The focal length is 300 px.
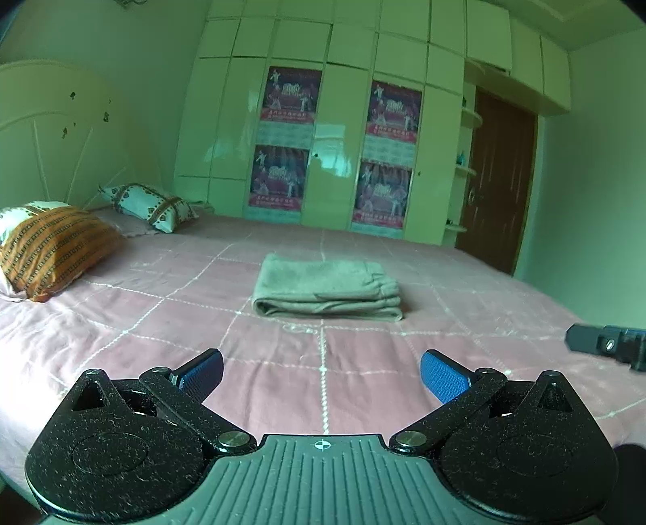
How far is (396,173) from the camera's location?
6.682 ft

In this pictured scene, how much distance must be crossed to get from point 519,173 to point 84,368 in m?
3.427

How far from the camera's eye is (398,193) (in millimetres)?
2081

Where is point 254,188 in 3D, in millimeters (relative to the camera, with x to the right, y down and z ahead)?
(-481, -651, 2024)

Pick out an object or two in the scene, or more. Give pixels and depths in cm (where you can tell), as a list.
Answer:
- brown door (497,182): 252.5 cm
- patterned white pillow (152,206): 97.8 cm
- orange striped pillow (53,248)
- pink bed (162,331): 39.8 cm
- grey-beige pants (327,289)

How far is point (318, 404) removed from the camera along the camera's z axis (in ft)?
1.010

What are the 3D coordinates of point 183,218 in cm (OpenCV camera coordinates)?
(-58.7, -26.2, 116.1)

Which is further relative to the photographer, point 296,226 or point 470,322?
point 296,226

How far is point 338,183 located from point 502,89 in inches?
76.23

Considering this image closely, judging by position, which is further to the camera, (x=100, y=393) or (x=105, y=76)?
(x=105, y=76)

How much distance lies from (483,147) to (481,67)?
82.1 centimetres

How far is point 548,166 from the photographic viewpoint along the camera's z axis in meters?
2.311

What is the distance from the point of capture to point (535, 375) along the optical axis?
39.5 centimetres

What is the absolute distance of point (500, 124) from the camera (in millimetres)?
2327

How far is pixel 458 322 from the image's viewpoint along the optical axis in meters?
0.606

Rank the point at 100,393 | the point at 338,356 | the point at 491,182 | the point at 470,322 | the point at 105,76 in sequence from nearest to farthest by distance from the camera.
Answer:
the point at 100,393
the point at 338,356
the point at 470,322
the point at 105,76
the point at 491,182

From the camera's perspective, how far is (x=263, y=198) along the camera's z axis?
2.050m

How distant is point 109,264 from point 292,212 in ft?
5.148
